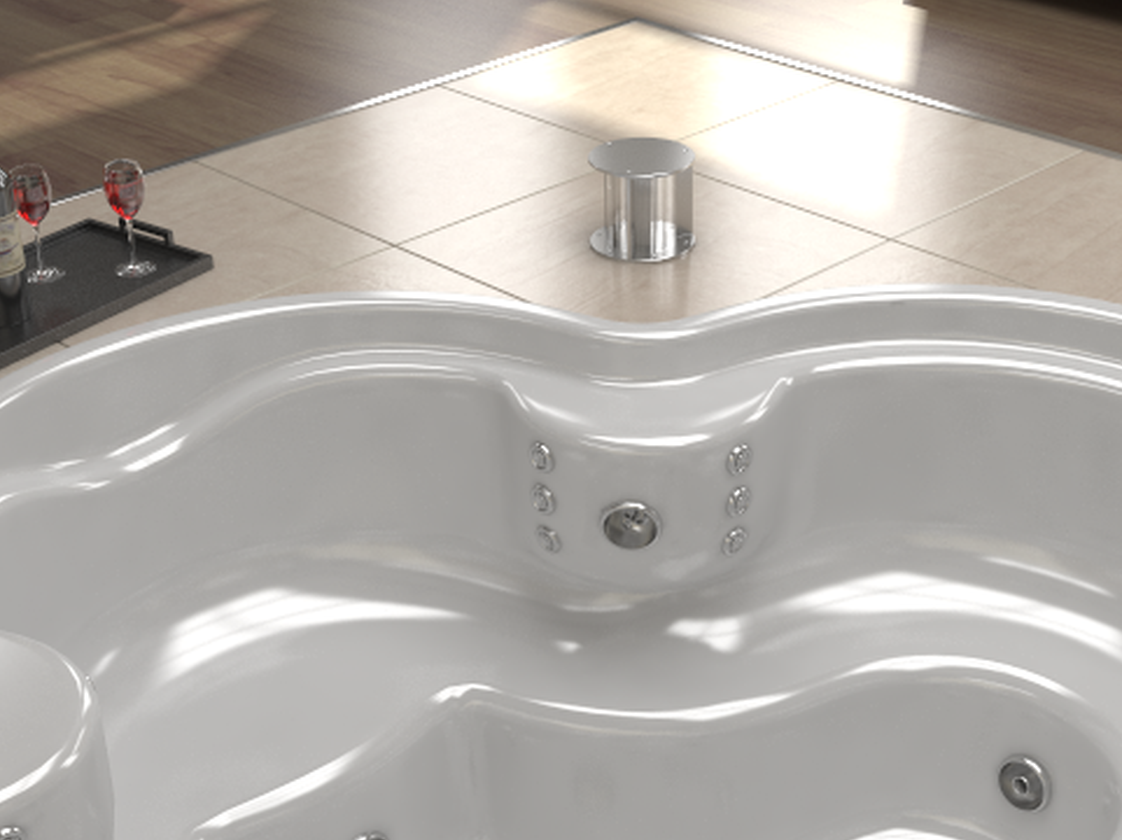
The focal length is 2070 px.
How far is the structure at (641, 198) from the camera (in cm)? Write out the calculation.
Endpoints: (641, 137), (641, 261)
True size ≈ 17.5 cm
Size in the image = 261 - 137 = 124 px
Depth = focal length · true size / size in the image = 2070 · 17.5 / 124 = 292.1 cm
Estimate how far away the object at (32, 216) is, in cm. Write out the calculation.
Endpoints: (26, 164), (50, 282)
True size ≈ 16.4 cm
Size in the image = √((50 - 26)² + (282 - 164)²) = 120 px
Depth = focal length · true size / size in the image = 2070 · 16.4 / 120 = 282.9 cm
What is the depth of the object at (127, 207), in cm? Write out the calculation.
Endpoints: (120, 158), (135, 277)
True size ≈ 16.4 cm
Size in the image = √((135 - 120)² + (277 - 158)²) = 120 px
Depth = focal length · true size / size in the image = 2070 · 16.4 / 120 = 282.9 cm
